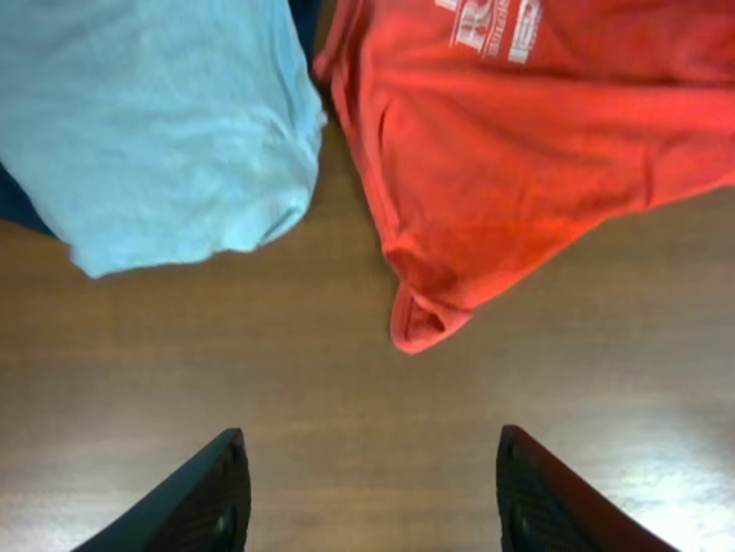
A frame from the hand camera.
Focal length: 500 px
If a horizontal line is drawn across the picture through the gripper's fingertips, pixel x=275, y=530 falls below it.
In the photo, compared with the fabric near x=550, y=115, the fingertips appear lower.
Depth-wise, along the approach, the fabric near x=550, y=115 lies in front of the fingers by 0.350 metres.
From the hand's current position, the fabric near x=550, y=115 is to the right.
